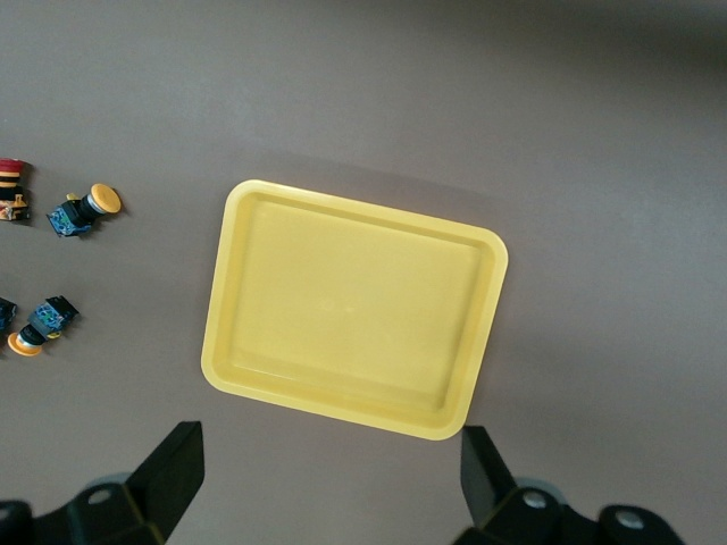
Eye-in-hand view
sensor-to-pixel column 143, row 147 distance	53.9 centimeters
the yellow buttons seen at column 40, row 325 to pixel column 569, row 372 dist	66.8 centimeters
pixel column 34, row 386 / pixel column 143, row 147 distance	36.5 centimeters
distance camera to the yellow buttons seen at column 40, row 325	55.1 centimeters
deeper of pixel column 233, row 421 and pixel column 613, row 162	pixel column 233, row 421
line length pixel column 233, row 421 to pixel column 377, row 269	28.2 centimeters
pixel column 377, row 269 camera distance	54.1 centimeters
